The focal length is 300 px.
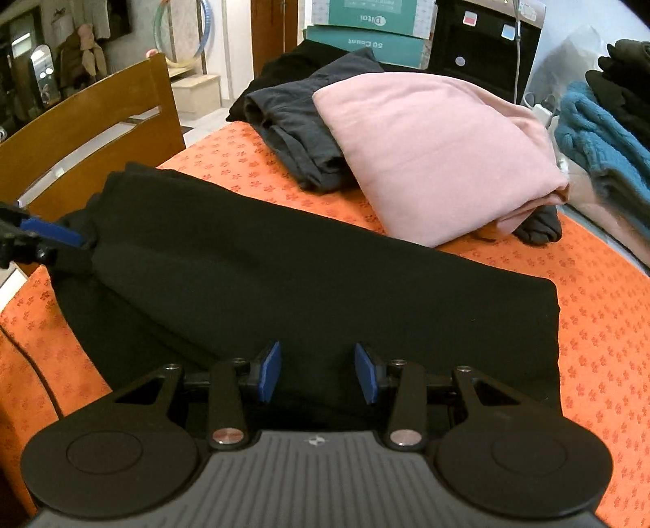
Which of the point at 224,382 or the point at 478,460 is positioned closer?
the point at 478,460

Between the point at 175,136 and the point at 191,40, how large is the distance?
275.9cm

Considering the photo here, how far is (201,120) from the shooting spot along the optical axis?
2.355m

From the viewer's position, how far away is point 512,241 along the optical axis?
28.2 cm

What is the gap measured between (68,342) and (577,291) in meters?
0.531

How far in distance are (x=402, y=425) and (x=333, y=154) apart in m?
0.270

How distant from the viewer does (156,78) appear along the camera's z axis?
40.8cm

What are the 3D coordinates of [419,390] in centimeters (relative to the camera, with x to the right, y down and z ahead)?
(2.8, 3.1, 7.4)

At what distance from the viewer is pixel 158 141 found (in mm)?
473

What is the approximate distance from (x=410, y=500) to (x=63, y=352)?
305mm

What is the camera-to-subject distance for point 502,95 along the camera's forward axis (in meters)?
0.605

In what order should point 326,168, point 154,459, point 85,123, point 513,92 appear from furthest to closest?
point 513,92
point 85,123
point 326,168
point 154,459

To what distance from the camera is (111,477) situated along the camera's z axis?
0.037 meters

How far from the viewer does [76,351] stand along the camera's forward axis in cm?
20.2

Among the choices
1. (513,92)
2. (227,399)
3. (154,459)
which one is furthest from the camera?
(513,92)

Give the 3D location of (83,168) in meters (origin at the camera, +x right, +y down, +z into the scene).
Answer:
(-0.398, -0.180, 0.378)

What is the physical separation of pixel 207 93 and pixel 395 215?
9.225ft

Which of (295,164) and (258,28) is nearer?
(295,164)

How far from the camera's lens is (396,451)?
0.050m

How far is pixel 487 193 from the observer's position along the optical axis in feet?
0.718

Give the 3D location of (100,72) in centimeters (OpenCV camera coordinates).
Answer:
(-286.0, -267.5, 251.9)

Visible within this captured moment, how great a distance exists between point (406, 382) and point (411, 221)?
0.607 ft
